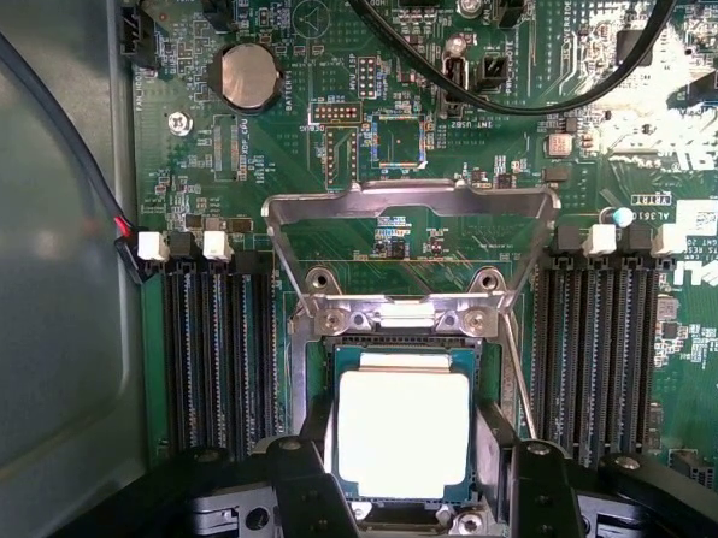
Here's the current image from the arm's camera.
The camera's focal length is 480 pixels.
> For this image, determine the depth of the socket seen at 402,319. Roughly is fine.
Somewhere near 6 in.
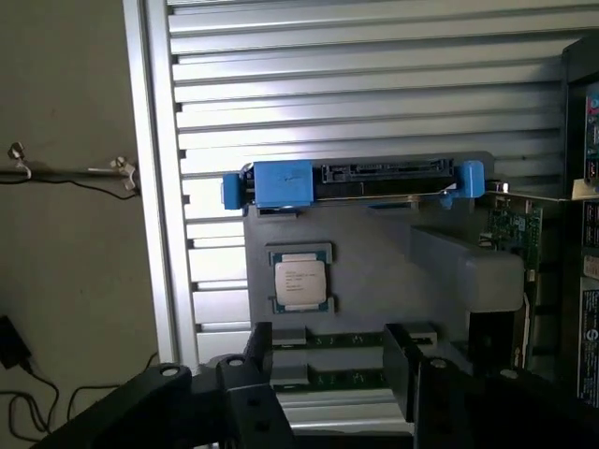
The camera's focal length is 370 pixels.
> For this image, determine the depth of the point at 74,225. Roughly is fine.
Somewhere near 46 in.
